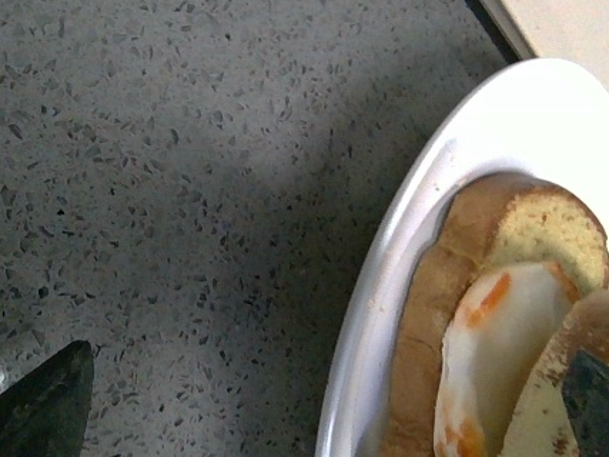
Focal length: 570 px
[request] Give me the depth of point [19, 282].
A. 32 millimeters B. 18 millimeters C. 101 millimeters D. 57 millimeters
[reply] C
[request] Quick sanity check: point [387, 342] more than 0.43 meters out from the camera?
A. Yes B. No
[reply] B
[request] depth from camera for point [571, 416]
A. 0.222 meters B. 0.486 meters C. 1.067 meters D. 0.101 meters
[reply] D
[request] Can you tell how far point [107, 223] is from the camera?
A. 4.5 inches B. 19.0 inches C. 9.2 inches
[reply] A
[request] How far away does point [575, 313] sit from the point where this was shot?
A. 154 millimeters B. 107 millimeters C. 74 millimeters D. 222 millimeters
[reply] A
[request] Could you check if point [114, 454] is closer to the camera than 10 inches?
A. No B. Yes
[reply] B
